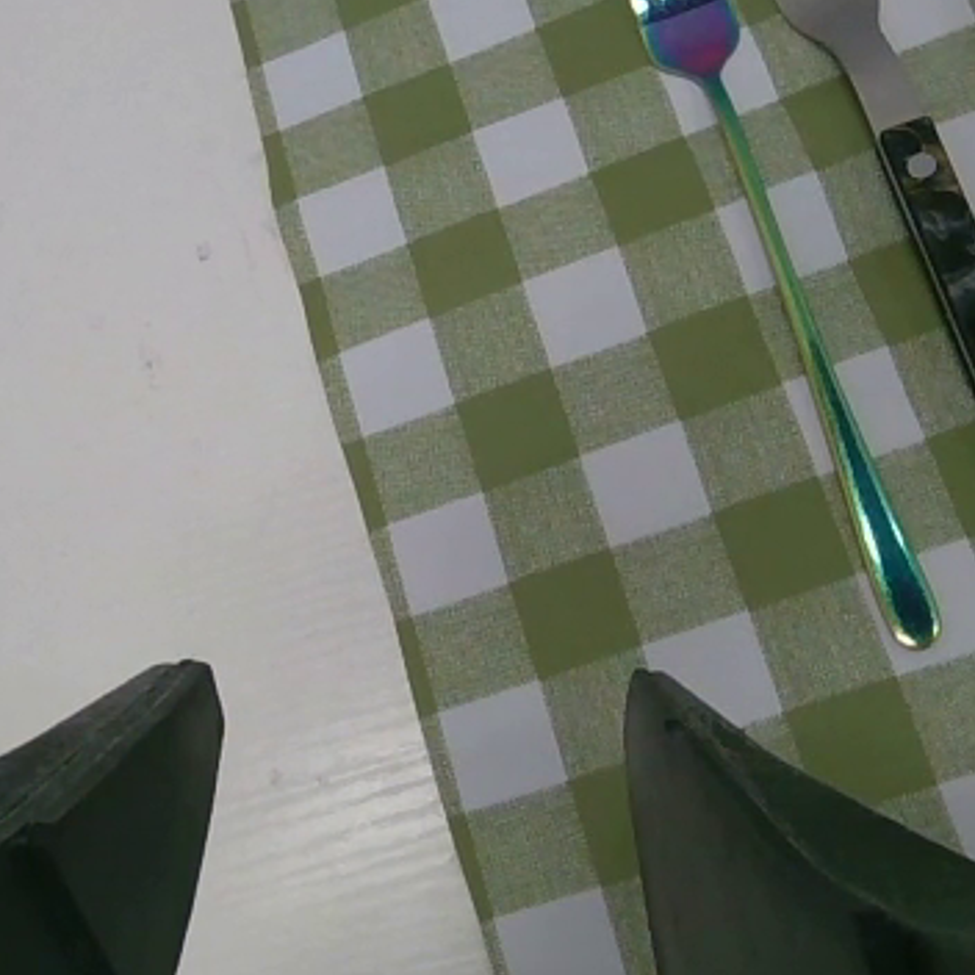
gripper lateral delta to the steel fork at (965, 306)	right: 118 mm
sideways alignment to the rainbow fork at (876, 527)	right: 99 mm
end effector to the rainbow fork at (876, 527) axial	78 mm
